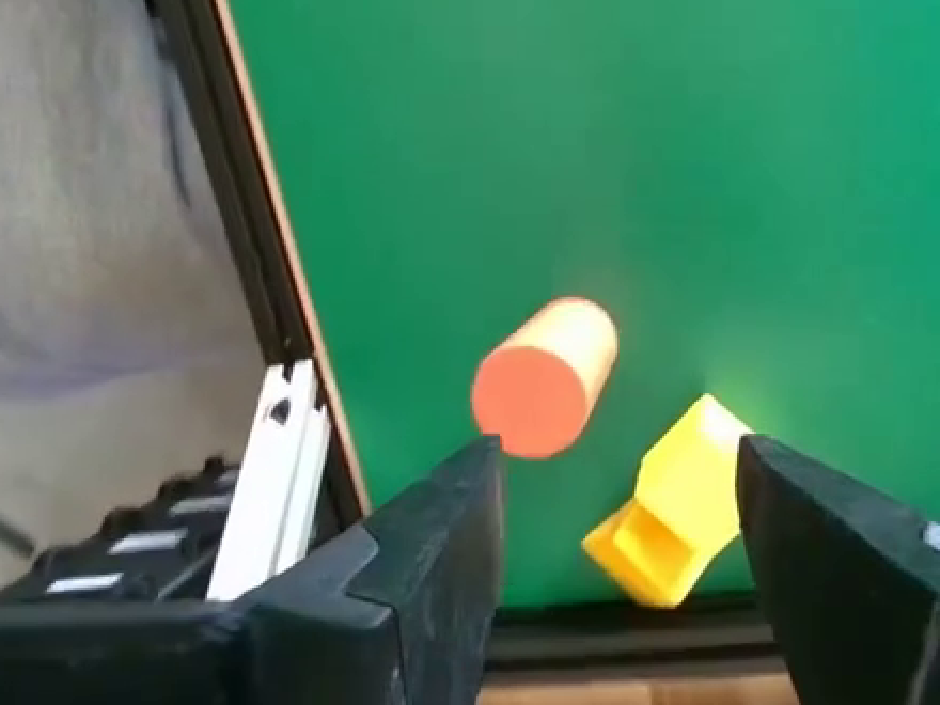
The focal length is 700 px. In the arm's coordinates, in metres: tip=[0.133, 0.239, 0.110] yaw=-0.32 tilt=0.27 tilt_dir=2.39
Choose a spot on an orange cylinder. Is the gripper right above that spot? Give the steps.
Orange cylinder: pixel (545, 377)
Going straight down, the gripper lands at: (692, 317)
Offset right in the picture ≈ -0.031 m
Offset up in the picture ≈ -0.005 m
Picture right, in the arm's axes = (cos(yaw), sin(yaw)) = (cos(-0.32), sin(-0.32)) = (0.949, -0.315)
Picture up, in the arm's axes = (-sin(yaw), cos(yaw)) = (0.315, 0.949)
Move = offset right · picture right + offset up · picture up = -0.031 · (0.949, -0.315) + (-0.005) · (0.315, 0.949) = (-0.031, 0.005) m
Target = tip + move = (0.133, 0.239) + (-0.031, 0.005) = (0.102, 0.244) m
Distance to move = √((-0.031)² + 0.005²) = 0.031 m
Lined up (within 0.02 m)? 0.031 ≥ 0.02, so no
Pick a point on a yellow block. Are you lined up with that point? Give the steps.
Yellow block: pixel (667, 507)
Going straight down, the gripper lands at: (692, 317)
Offset right in the picture ≈ -0.003 m
Offset up in the picture ≈ -0.051 m
Picture right, in the arm's axes = (cos(yaw), sin(yaw)) = (cos(-0.32), sin(-0.32)) = (0.949, -0.315)
Picture up, in the arm's axes = (-sin(yaw), cos(yaw)) = (0.315, 0.949)
Move = offset right · picture right + offset up · picture up = -0.003 · (0.949, -0.315) + (-0.051) · (0.315, 0.949) = (-0.019, -0.047) m
Target = tip + move = (0.133, 0.239) + (-0.019, -0.047) = (0.114, 0.192) m
Distance to move = √((-0.019)² + (-0.047)²) = 0.051 m
Lined up (within 0.02 m)? 0.051 ≥ 0.02, so no
